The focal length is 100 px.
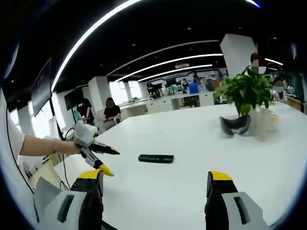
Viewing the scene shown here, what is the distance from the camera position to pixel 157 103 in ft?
9.081

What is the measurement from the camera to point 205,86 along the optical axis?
9.159ft

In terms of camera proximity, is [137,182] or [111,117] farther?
[111,117]

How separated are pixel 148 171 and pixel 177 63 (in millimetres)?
5095

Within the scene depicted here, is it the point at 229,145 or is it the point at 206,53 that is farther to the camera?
the point at 206,53

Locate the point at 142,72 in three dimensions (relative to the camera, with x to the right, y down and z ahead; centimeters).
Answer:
(-61.7, -255.6, 463.4)

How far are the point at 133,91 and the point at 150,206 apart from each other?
4749mm

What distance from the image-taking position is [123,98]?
4.510 m

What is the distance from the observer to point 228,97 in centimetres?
42.7

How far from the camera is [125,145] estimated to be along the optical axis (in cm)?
58.0

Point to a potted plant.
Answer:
[245, 93]

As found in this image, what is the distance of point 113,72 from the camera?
3577mm

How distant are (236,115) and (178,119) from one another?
486 millimetres

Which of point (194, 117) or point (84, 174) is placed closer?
point (84, 174)

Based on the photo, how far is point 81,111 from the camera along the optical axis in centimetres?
203.4

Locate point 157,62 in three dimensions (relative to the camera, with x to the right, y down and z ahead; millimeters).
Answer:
(161, -2671, 3918)

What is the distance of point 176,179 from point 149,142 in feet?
0.990

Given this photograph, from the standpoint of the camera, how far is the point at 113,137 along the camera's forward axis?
767 millimetres
